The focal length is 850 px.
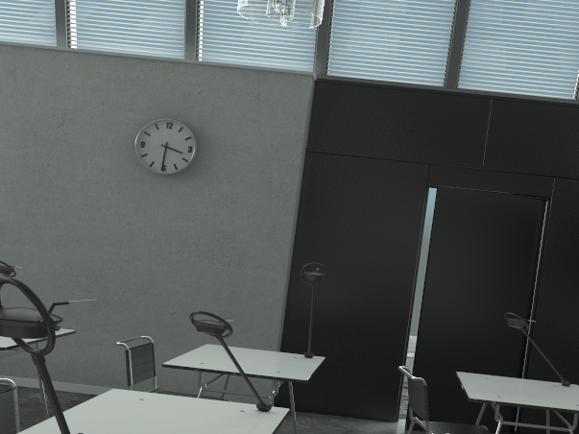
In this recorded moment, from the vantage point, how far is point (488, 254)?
6235 mm

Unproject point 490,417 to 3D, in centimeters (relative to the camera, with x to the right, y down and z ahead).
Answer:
(152, 152, 628)

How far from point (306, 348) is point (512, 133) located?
7.35ft

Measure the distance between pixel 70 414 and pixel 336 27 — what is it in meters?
4.26

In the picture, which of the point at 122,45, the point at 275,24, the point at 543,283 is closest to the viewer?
the point at 275,24

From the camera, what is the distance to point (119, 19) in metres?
6.66

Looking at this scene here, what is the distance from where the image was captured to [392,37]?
6.41 m

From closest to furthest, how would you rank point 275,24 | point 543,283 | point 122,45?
point 275,24 < point 543,283 < point 122,45

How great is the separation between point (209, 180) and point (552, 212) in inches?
101

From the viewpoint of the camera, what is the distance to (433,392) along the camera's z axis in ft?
20.2

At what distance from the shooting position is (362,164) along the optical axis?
21.2ft

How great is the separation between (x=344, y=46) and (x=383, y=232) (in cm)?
143

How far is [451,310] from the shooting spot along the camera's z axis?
6.17m

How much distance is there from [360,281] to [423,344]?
27.1 inches

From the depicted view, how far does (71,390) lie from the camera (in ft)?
21.2

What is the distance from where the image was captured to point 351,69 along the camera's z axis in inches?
257

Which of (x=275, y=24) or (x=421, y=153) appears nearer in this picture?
(x=275, y=24)

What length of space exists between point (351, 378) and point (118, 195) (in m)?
2.22

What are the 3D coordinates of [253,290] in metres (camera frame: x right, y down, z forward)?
(-0.27, 0.54, 6.30)

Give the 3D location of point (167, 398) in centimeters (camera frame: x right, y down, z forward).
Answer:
(-46, 69, 325)

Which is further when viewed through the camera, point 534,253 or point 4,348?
point 534,253

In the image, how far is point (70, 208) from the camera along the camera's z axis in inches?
256

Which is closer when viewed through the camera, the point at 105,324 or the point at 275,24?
the point at 275,24
